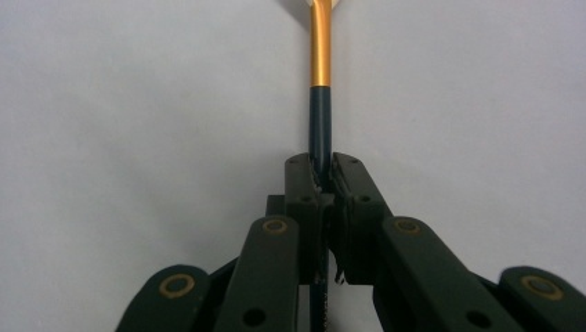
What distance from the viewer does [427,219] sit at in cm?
11.0

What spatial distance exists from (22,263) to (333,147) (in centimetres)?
13.5

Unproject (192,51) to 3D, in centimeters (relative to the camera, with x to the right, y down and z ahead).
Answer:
(-4.0, -4.5, 12.0)

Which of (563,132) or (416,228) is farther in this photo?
(563,132)

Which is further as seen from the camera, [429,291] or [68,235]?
[68,235]

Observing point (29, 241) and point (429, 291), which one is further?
point (29, 241)

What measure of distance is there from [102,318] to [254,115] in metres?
0.101

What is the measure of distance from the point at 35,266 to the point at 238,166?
0.094 m

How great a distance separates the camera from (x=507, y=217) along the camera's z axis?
0.351 feet

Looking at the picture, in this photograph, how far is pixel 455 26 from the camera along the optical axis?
0.111 metres

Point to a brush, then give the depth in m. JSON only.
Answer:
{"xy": [318, 104], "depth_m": 0.100}

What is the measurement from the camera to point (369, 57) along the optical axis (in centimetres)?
11.4

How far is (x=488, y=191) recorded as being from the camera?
0.108 m

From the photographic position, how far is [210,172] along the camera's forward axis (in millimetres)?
117

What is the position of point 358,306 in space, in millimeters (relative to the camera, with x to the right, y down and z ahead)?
(23, 48, 103)

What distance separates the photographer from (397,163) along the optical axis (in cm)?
11.1

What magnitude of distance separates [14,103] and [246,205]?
4.26 inches

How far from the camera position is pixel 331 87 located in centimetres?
11.2
